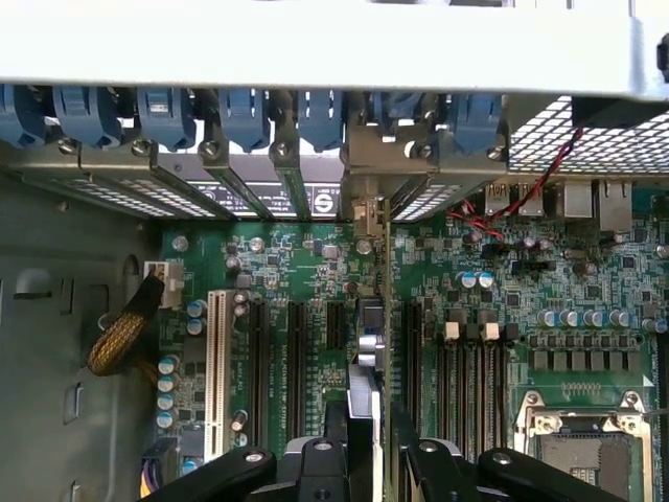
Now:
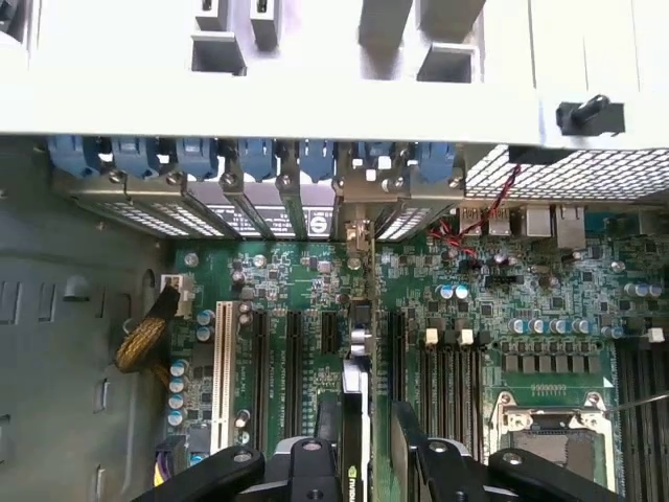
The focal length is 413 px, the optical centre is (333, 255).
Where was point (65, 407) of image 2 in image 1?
[22, 424]
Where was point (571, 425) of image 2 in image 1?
[605, 427]
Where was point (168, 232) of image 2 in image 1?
[151, 213]
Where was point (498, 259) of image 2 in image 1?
[528, 243]
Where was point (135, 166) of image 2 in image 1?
[86, 132]
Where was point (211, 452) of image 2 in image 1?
[205, 457]
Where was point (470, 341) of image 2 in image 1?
[496, 336]
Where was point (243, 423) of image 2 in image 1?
[239, 425]
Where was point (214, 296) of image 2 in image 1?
[207, 284]
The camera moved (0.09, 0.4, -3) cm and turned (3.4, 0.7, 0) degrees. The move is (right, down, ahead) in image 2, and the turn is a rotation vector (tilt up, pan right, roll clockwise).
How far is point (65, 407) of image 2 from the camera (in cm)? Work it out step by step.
Same point in image 1: (22, 424)
Lens distortion: small
Without the rotation = (22, 424) rotated by (-3.4, -0.7, 0) degrees = (5, 455)
Disparity in x = 5 − 65 = -60 px
Pixels from centre = 5 − 333 = -328 px
Depth = (focal length × move right − pixels from centre × move ahead) / disparity = (413 × 0.09 − (-328) × (-3)) / (-60) = (37.17 − 984) / (-60) = -946.83 / (-60) = 15.8 cm
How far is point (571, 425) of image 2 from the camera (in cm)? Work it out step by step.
Same point in image 1: (605, 427)
Lens distortion: small
Without the rotation = (605, 427) rotated by (-3.4, -0.7, 0) degrees = (605, 455)
Disparity in x = 605 − 571 = 34 px
Pixels from centre = 605 − 333 = 272 px
Depth = (focal length × move right − pixels from centre × move ahead) / disparity = (413 × 0.09 − 272 × (-3)) / 34 = (37.17 − (-816)) / 34 = 853.17 / 34 = 25.1 cm
